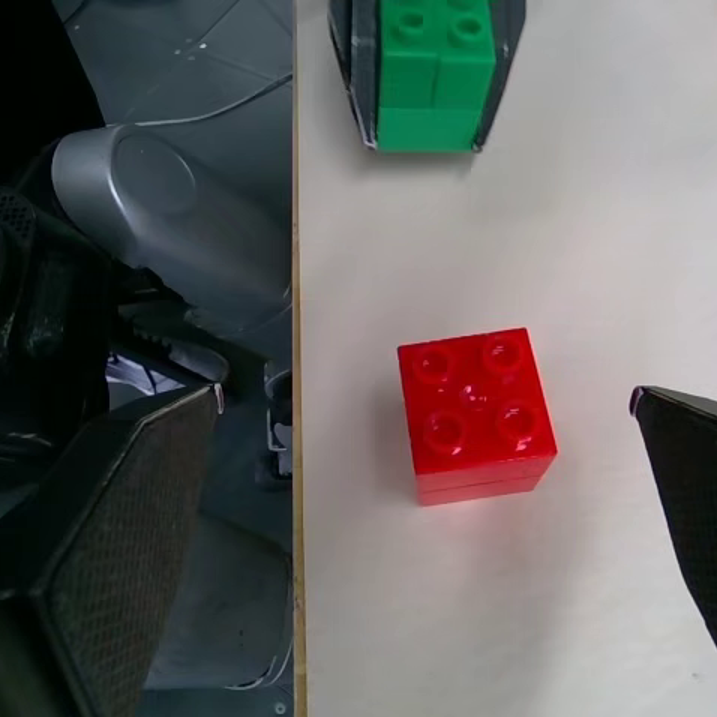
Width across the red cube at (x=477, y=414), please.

3.0 cm

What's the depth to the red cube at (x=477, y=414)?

12.8 cm

